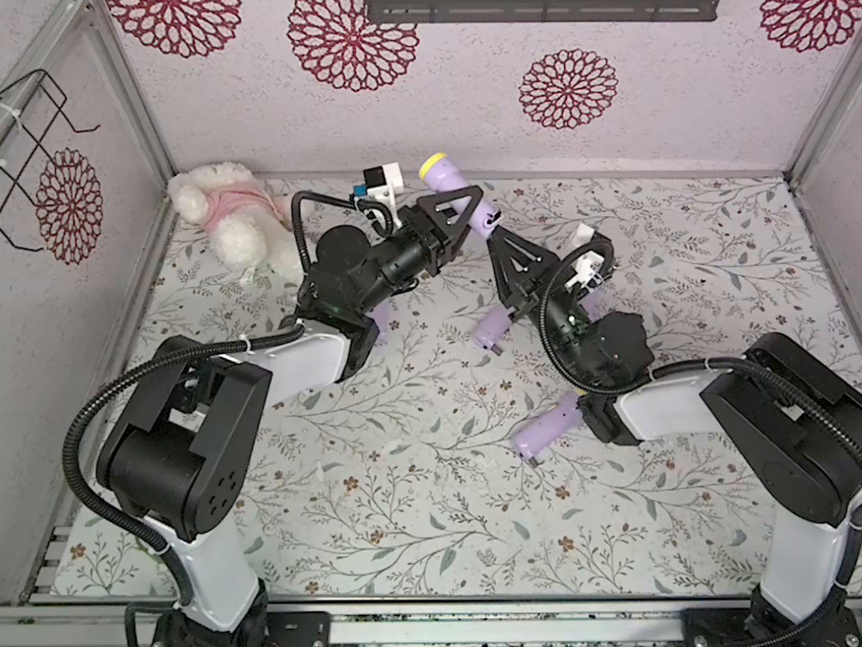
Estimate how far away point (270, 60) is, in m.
1.08
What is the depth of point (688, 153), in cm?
125.5
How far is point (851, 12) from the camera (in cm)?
102.9
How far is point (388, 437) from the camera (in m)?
0.92
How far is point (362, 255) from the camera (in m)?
0.68
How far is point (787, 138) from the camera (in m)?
1.22
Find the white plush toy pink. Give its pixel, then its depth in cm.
(252, 226), 93.3 cm
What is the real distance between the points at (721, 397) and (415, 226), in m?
0.37
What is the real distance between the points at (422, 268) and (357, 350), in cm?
12.5
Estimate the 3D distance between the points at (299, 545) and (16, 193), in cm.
54.4
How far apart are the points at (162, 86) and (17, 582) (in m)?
0.75
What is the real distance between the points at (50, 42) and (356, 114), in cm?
46.6
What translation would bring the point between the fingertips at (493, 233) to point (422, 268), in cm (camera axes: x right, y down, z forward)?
-8.4, 4.1, -3.2
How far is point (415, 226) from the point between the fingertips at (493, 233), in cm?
10.7
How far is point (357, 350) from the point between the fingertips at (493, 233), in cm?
21.8
